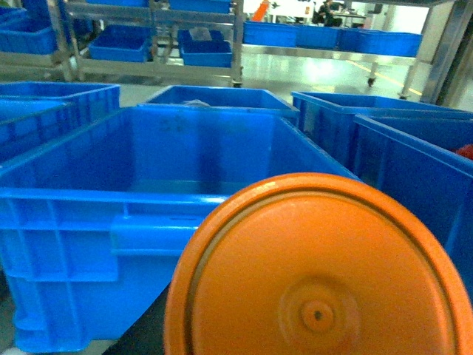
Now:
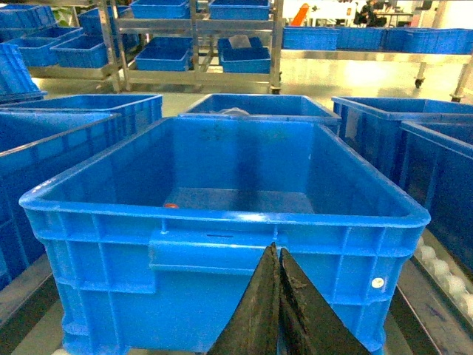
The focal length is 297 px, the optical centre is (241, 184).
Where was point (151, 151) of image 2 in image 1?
[110, 141]
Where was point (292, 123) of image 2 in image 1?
[252, 115]
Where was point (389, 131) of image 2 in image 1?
[344, 124]
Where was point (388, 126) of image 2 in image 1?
[343, 120]
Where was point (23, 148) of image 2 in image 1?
out of view
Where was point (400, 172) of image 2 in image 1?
[353, 163]
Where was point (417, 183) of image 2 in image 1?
[369, 173]
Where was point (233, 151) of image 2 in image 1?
[195, 143]
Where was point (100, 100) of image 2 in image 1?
[50, 89]
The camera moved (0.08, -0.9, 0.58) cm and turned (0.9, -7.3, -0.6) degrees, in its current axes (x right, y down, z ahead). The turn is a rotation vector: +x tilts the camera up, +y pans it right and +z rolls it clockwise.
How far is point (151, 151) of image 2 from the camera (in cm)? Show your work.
Match in image 1: (110, 141)
Lens distortion: small
With the camera's turn undone = (110, 141) rotated by (-0.9, 7.3, 0.6) degrees = (154, 146)
Shift in y = 146 − 151 = -5 px, too small to triangulate
Depth ≈ 51.2 cm
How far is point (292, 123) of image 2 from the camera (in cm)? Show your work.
Match in image 1: (252, 115)
Lens distortion: small
With the camera's turn undone = (252, 115) rotated by (-0.9, 7.3, 0.6) degrees = (291, 119)
Shift in y = 119 − 123 = -4 px, too small to triangulate
Depth ≈ 60.5 cm
